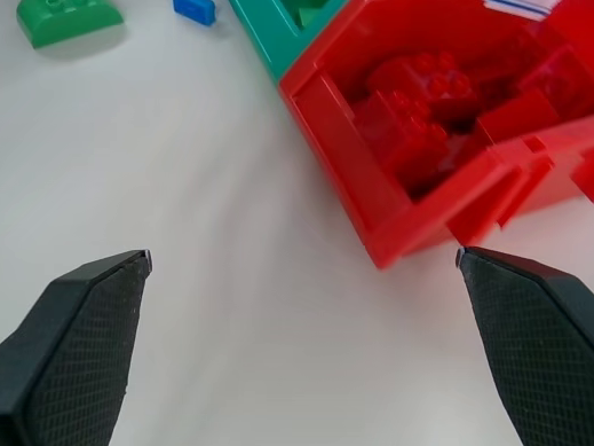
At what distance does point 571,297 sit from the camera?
0.236 ft

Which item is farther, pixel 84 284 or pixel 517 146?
pixel 517 146

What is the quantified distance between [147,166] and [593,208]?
251mm

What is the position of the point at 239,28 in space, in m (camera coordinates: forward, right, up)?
(0.324, -0.041, 0.140)

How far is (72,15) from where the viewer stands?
0.29m

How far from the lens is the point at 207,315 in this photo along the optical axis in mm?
204

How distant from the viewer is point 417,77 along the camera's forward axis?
23.3 cm

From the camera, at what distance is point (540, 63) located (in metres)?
0.25

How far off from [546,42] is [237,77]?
0.605 ft

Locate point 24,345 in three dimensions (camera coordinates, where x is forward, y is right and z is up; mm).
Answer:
(61, -38, -17)

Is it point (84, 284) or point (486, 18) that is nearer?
point (84, 284)

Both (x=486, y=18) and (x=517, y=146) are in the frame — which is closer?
(x=517, y=146)

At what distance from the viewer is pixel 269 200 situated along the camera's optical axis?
0.24m

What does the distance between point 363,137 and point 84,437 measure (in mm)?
171

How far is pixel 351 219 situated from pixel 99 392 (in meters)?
0.15

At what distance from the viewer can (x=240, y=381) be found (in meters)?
0.19

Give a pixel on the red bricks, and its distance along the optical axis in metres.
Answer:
[425,112], 0.209 metres

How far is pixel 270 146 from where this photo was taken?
26.3 cm
